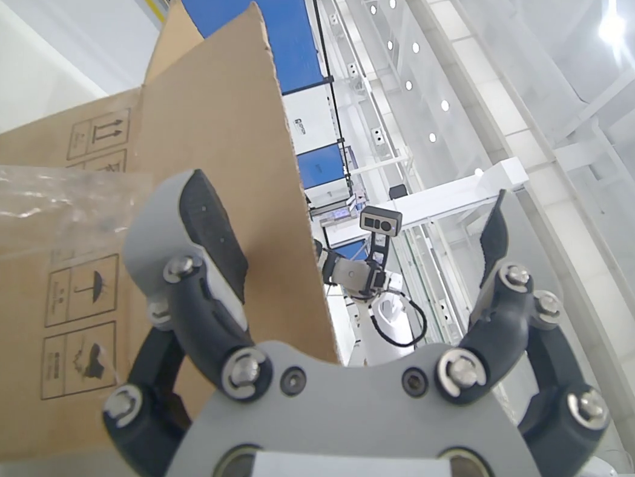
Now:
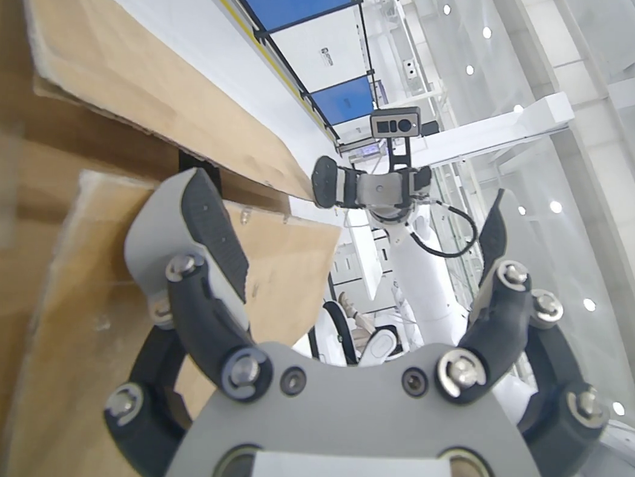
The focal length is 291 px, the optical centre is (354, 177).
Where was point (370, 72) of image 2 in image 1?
[340, 140]
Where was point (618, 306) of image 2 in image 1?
[594, 362]
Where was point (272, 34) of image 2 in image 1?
hidden
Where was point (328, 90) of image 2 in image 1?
[301, 156]
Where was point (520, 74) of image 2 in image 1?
[476, 141]
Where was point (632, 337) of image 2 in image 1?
[613, 394]
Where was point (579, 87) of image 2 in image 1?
[529, 152]
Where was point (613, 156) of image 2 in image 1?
[567, 214]
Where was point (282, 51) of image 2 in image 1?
hidden
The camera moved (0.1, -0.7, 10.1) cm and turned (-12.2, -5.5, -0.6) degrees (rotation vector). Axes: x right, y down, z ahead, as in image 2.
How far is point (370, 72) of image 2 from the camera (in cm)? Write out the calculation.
Match in image 1: (340, 140)
Lens distortion: small
Without the rotation = (340, 140) rotated by (12.2, 5.5, 0.6) degrees = (369, 74)
Shift in y = 74 − 72 = 2 px, too small to triangulate
Depth by eye ≈ 386.2 cm
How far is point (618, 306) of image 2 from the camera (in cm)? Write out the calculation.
Match in image 1: (594, 362)
Lens distortion: too large to triangulate
Depth by eye ≈ 431.5 cm
